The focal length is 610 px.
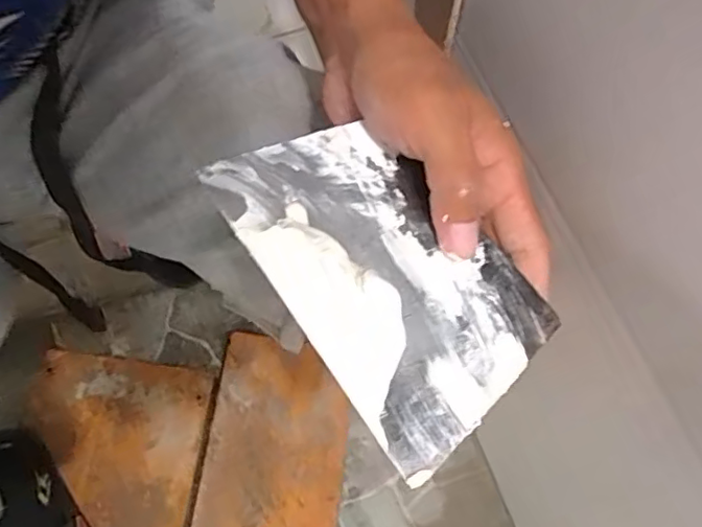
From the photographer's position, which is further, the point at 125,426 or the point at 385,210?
the point at 125,426

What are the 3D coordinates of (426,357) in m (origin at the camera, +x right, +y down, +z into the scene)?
(0.029, 0.036, 0.234)

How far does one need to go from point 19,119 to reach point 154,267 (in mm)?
308

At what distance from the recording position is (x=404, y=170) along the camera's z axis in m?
0.267

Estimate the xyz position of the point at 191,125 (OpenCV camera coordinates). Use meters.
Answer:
(-0.101, -0.087, 0.388)

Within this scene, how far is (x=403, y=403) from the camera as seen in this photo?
0.224 meters

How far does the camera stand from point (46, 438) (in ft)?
2.154

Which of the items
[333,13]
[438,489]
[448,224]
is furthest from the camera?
[438,489]

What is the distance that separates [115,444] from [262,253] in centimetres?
51.5

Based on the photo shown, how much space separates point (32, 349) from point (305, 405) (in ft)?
1.034

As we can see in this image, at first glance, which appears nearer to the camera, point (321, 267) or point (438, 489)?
point (321, 267)

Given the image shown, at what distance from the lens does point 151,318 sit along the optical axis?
2.326 feet

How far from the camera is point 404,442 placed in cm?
21.8

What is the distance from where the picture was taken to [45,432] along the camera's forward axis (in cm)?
65.9

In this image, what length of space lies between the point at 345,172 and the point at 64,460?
1.799ft

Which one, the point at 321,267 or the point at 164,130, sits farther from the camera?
the point at 164,130

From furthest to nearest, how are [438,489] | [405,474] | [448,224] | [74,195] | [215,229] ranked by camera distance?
[438,489] → [74,195] → [215,229] → [448,224] → [405,474]

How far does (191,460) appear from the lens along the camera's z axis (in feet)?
2.136

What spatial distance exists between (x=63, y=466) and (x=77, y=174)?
0.368 meters

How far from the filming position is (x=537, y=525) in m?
0.566

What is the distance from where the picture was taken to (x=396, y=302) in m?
0.225

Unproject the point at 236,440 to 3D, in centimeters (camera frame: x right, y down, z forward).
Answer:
(-12.3, 19.1, 65.9)

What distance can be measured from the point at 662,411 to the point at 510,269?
4.93 inches
